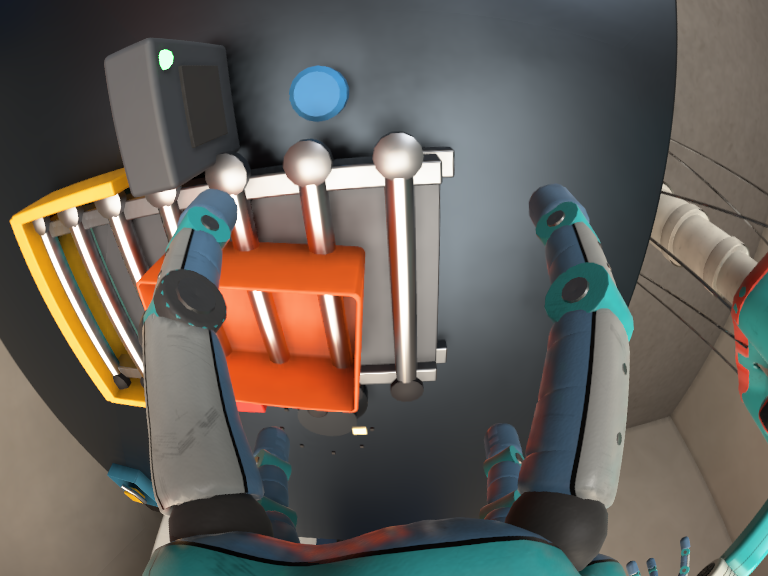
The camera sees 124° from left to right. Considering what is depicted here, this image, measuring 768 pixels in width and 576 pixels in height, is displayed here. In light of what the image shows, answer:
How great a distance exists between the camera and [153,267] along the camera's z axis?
0.30 meters

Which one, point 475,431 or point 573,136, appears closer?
point 573,136

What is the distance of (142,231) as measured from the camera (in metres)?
0.35

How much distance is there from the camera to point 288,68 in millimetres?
298

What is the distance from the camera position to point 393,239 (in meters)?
0.34

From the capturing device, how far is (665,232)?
0.59 meters

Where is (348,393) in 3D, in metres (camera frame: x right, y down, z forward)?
(-0.041, 0.121, 0.393)

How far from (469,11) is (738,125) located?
182.9cm

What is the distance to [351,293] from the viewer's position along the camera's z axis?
28.8 cm

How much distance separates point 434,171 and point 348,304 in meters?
0.17

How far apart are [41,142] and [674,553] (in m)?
3.17

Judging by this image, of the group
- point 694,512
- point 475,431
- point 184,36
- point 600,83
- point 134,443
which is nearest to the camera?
point 184,36

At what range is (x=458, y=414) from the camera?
1.910ft

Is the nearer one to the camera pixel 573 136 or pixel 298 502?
pixel 573 136

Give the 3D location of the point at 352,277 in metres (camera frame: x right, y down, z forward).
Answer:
(-0.027, -0.009, 0.308)

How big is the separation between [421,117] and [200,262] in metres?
0.32

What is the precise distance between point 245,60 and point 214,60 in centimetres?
4.0

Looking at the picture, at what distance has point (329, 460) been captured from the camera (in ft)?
2.20

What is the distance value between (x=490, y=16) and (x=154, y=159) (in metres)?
0.33

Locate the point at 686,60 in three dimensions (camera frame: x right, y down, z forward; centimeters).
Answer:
(123.9, -93.1, 85.2)

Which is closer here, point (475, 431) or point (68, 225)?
point (68, 225)

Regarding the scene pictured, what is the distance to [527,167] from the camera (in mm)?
354

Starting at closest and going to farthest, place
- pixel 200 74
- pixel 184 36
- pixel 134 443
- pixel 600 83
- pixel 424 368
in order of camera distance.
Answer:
pixel 200 74
pixel 184 36
pixel 600 83
pixel 424 368
pixel 134 443
